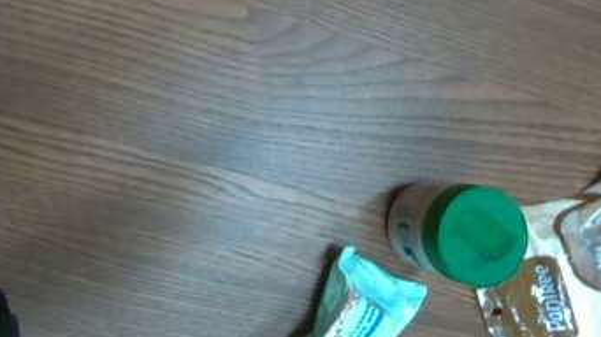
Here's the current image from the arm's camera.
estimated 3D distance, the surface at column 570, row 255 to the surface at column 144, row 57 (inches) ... 14.2
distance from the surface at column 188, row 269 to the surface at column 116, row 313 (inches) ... 2.2
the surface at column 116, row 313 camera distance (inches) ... 15.8
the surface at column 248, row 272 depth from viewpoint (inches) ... 16.7
